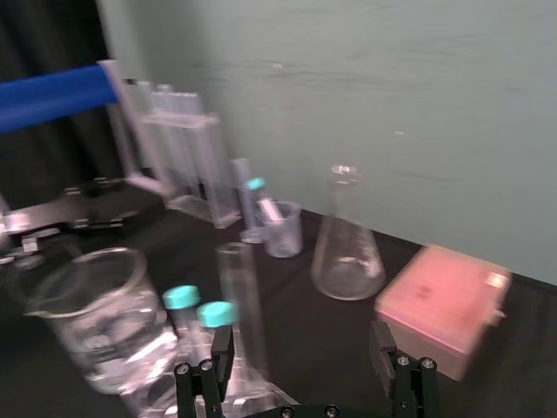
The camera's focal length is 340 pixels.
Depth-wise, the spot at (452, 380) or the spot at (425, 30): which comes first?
the spot at (452, 380)
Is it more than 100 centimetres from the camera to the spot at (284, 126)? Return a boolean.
false
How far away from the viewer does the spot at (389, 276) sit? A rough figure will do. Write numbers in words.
forty-three centimetres
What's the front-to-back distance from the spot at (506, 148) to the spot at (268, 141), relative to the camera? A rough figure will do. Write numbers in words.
thirty-six centimetres
